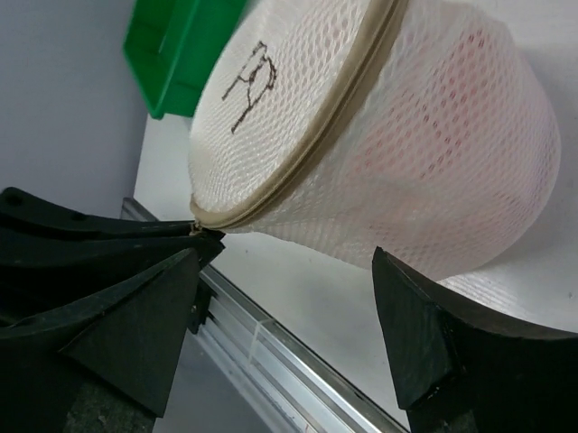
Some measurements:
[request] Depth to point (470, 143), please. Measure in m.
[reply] 0.143
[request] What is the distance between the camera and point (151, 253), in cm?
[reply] 18.6
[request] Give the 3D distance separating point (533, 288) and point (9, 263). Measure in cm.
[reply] 28.1
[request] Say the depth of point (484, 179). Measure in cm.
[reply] 15.4
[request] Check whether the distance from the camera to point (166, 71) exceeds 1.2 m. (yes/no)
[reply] no
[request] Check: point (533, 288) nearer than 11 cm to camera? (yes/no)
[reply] no
